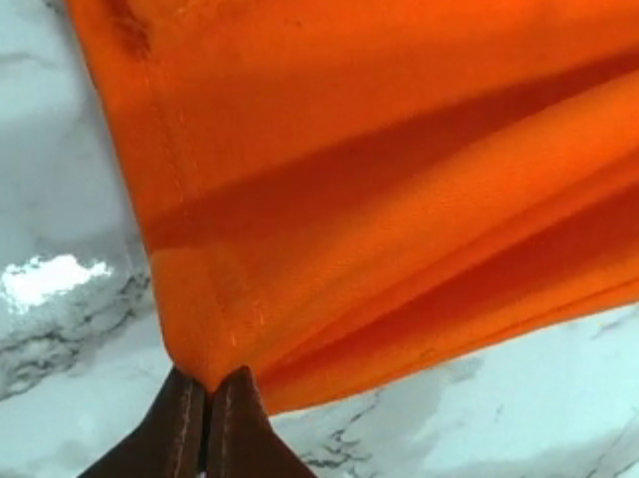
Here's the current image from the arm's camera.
- Would you say point (x=251, y=57) lies more than 30 cm from where the camera is? Answer yes or no.
- No.
- Would you say point (x=299, y=131) lies more than 10 cm from where the camera is? Answer yes or no.
- Yes.
- Would you say point (x=495, y=225) lies more than 37 cm from where the camera is? Answer yes or no.
- No.
